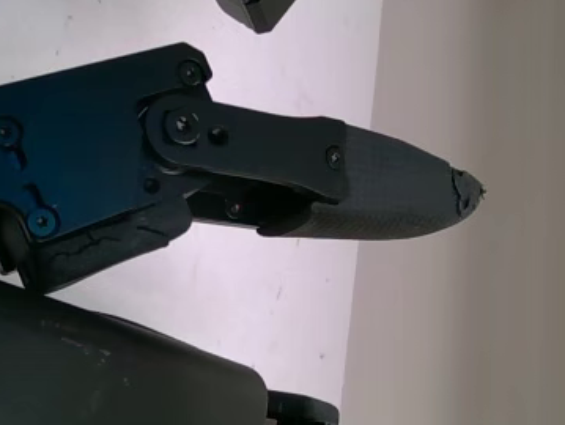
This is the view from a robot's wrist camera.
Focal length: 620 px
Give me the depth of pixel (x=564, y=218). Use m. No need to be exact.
Looks like 0.61 metres.
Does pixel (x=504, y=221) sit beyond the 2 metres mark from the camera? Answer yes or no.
no
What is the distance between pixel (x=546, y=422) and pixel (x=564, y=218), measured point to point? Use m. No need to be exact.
Around 0.19 metres, point to point.
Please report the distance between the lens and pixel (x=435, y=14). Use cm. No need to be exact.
The depth is 68 centimetres.
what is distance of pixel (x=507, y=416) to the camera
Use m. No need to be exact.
I'd estimate 0.61 metres.
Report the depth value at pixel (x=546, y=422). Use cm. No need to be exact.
About 60 centimetres from the camera.
